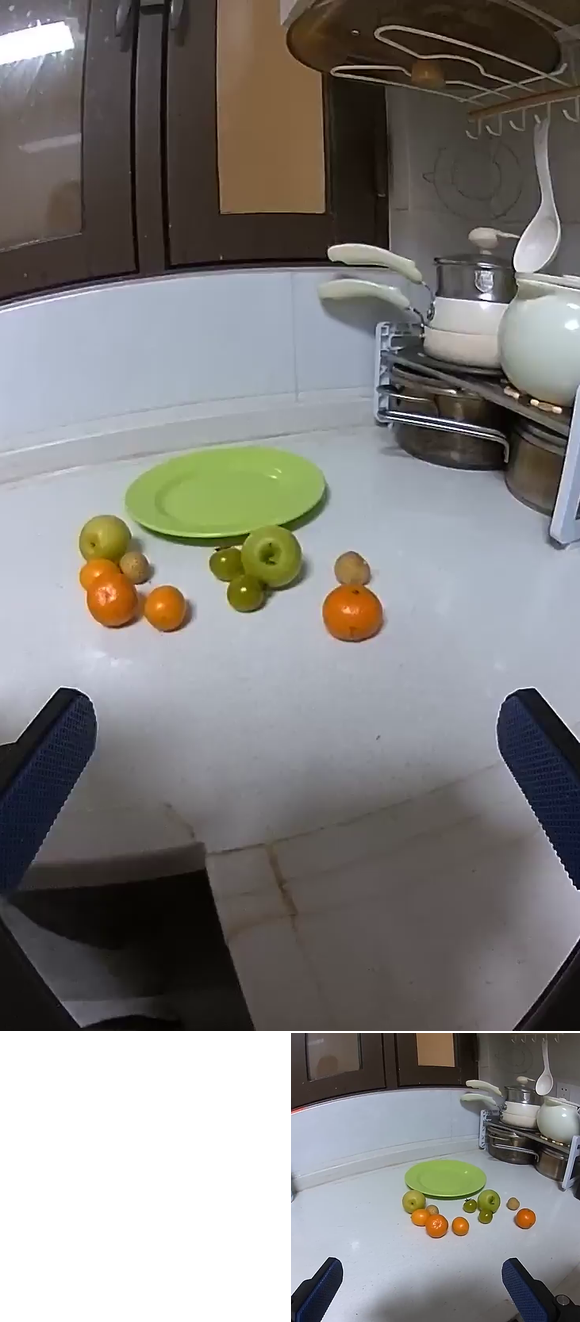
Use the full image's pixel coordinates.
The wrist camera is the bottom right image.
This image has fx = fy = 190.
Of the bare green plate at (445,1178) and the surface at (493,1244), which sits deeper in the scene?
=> bare green plate at (445,1178)
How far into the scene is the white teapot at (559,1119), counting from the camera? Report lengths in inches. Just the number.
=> 17.7
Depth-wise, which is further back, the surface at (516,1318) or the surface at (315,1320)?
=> surface at (516,1318)
